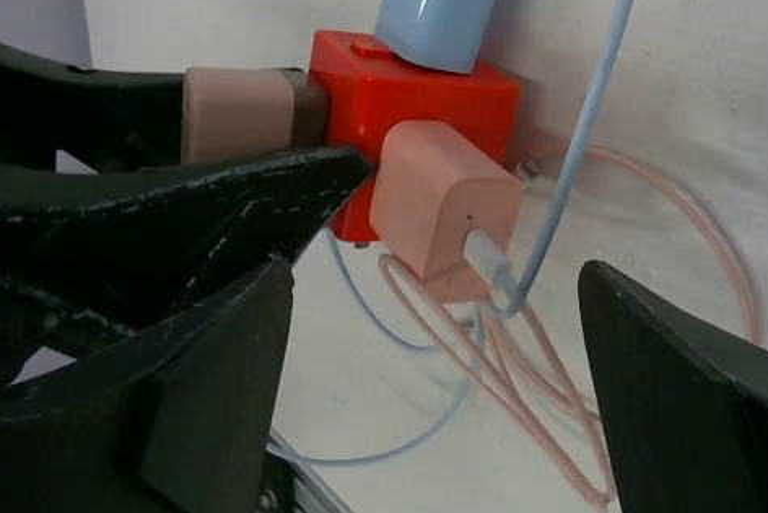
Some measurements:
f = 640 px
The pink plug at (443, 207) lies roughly 1.1 inches from the fingertips.
